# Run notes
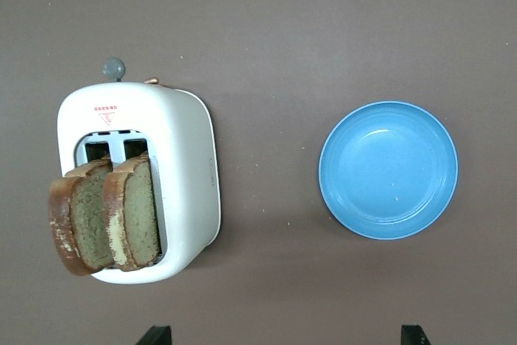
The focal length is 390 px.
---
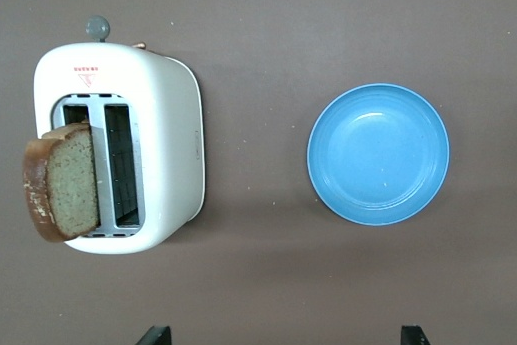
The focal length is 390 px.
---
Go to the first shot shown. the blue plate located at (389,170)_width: 8 inches
